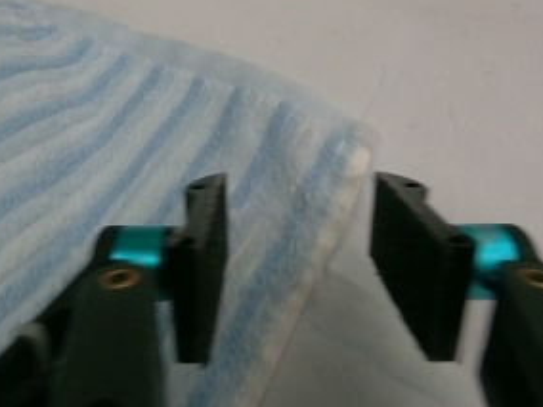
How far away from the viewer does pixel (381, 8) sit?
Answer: Roughly 16.9 centimeters.
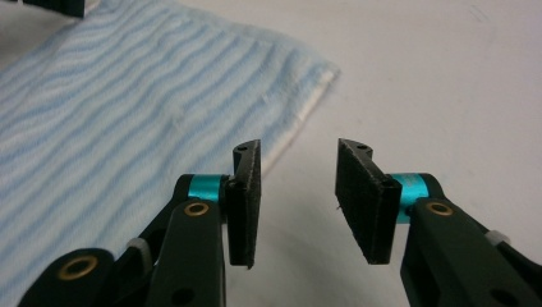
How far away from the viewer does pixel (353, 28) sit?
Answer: Roughly 20.0 centimeters.
